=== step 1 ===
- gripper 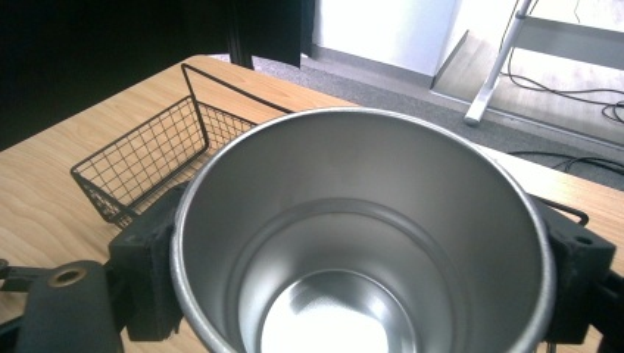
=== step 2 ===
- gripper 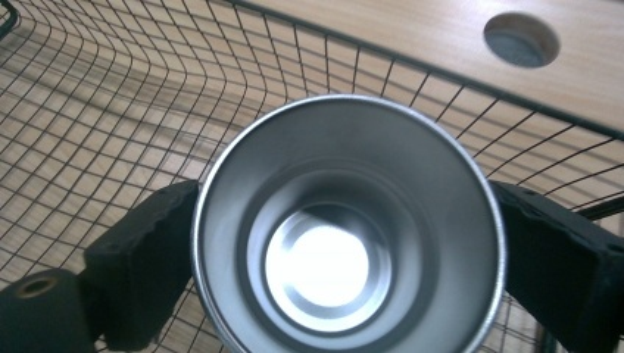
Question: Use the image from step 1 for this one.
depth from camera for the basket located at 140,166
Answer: around 0.39 metres

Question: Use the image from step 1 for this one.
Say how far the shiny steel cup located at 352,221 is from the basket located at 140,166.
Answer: around 0.36 metres

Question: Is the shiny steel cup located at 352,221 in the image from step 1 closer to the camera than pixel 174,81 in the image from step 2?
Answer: yep

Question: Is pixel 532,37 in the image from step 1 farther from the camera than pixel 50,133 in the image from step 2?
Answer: yep

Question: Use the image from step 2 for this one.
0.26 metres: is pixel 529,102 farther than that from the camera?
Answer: nope

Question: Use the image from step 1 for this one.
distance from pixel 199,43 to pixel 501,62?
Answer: around 1.51 metres

